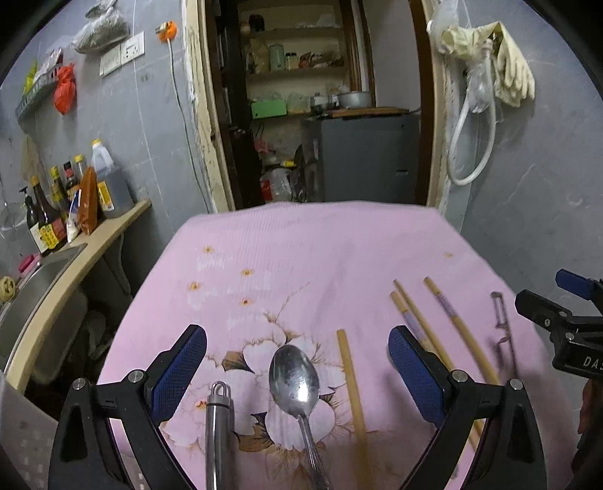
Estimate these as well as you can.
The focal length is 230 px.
When the grey cabinet at 361,157 and the steel handle at 219,423 are compared by distance to the camera, the closer is the steel handle.
For the wooden chopstick at 352,388 versus the pink flowered cloth at 301,256, closer to the camera is the wooden chopstick.
Of the spot at 340,231 and the steel spoon at 296,380, the more distant from the viewpoint is the spot at 340,231.
The spot at 168,120 is at a depth of 472 millimeters.
The distance between the lens and the spot at 175,364 is 76 millimeters.
The spot at 424,152 lies at roughly 654 millimeters from the camera.
The distance between the lens and the spot at 262,383 is 167 millimeters.
